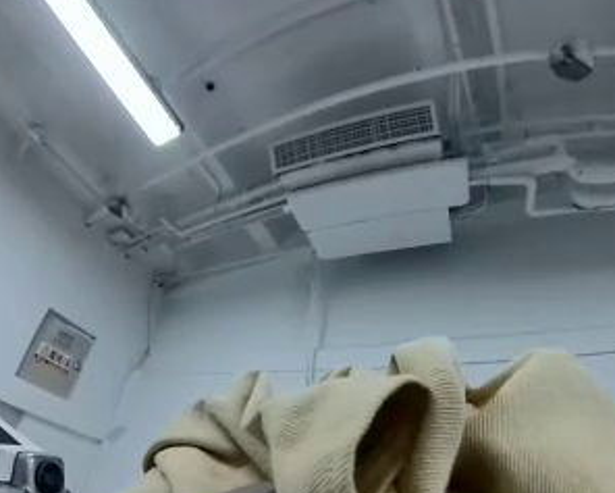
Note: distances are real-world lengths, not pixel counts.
Measured point to point, pixel <522, 302> and pixel <366, 53> are 1.63 m apart.
The range from the camera to pixel <366, 53> is 1.70 m.
The distance between the lens and pixel <323, 173> is 1.70 m.
Seen from the camera, of pixel <127, 240> and pixel <522, 302> the further one is pixel <127, 240>.
Comparing pixel <335, 310> and pixel <329, 167>, the smaller distance from the camera belongs to pixel <329, 167>.
The depth of pixel <348, 179> is 1.67 m.
